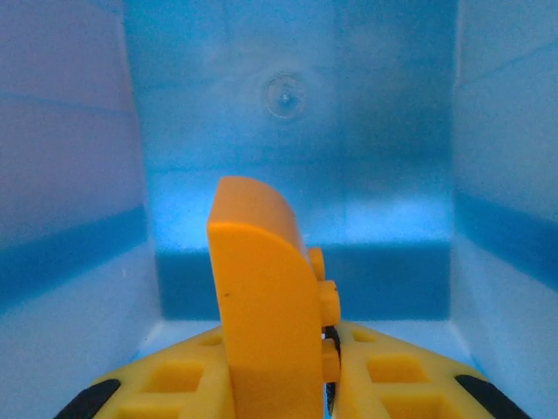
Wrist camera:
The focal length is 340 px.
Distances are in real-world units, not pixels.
I'd like to know the distance between the spot at pixel (364, 61) and the spot at pixel (277, 52). No need to be exact. Don't use digits.
=> three centimetres
Which lies at the greater depth: the spot at pixel (31, 371) or the spot at pixel (127, 201)?
=> the spot at pixel (127, 201)
Please report the distance between the lens and the spot at pixel (277, 52). No need to be exact. Don't use digits.
=> thirteen centimetres
depth of the spot at pixel (227, 193)
No need to be exact. Don't use digits.
=> seven centimetres
Let me know whether the spot at pixel (364, 61) is farther from the camera than 5 centimetres. Yes or no?
=> yes
In this image, is the spot at pixel (48, 355) over 20 centimetres away from the camera? Yes or no?
=> no
Can you tell how far the spot at pixel (26, 373) is from the camera? No need to be exact. Don't use digits.
=> nine centimetres
Q: distance between the spot at pixel (127, 201) and the spot at pixel (31, 371)? No need to be exact. Don't use digits.
=> six centimetres
